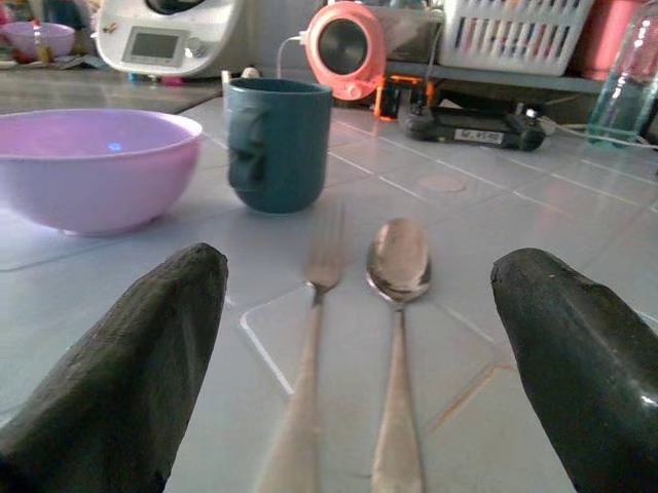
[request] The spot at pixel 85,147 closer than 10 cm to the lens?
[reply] No.
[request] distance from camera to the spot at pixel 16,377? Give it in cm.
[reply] The camera is 16.6 cm from the spot at pixel 16,377.
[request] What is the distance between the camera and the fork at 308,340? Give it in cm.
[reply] The camera is 20.1 cm from the fork at 308,340.
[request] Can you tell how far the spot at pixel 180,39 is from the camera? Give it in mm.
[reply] I'd say 814 mm.
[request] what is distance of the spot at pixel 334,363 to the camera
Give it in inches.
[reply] About 7.4 in from the camera.
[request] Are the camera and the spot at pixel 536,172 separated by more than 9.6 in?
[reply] Yes.
